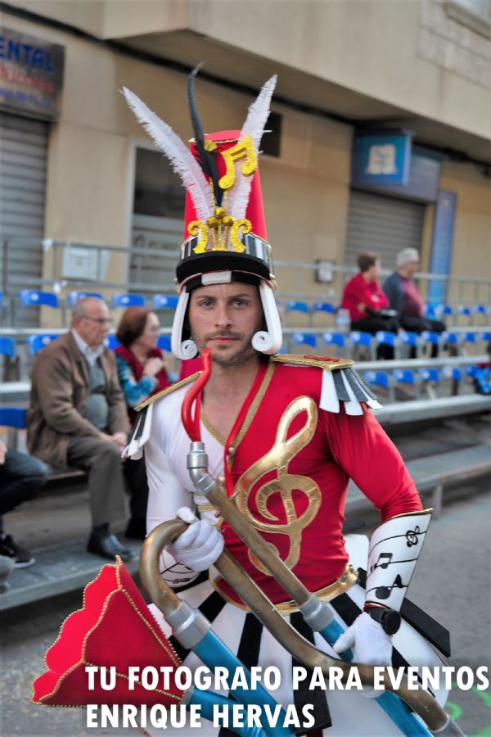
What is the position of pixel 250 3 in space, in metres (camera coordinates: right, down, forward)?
(0.05, -4.38, 9.84)

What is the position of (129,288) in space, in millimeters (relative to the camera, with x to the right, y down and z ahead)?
(-1498, -1032, 10594)

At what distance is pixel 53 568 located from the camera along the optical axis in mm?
4445

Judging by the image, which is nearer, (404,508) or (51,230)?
(404,508)

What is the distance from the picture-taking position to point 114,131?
10289 mm

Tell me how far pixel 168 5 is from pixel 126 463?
604 centimetres

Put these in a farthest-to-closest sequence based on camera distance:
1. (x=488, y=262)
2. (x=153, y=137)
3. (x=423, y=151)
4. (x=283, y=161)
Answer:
(x=488, y=262)
(x=423, y=151)
(x=283, y=161)
(x=153, y=137)

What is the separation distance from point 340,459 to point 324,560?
252 millimetres

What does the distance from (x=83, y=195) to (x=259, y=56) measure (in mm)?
2785

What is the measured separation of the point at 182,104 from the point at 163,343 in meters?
4.90

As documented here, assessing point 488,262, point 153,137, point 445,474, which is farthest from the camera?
point 488,262

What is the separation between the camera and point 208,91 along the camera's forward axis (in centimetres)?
1138

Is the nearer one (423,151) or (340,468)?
(340,468)

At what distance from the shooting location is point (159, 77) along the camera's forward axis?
1065 centimetres

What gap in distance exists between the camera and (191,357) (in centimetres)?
219

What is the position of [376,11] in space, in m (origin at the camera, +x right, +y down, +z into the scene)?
(1.92, -5.20, 11.95)

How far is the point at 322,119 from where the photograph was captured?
1351 cm

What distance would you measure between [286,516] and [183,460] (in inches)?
11.4

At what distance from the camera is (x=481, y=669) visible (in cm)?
412

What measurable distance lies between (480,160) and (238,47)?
374 inches

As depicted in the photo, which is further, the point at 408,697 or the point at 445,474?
the point at 445,474

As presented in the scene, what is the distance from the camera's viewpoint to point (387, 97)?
12453 mm

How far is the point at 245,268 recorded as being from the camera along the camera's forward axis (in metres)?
2.00
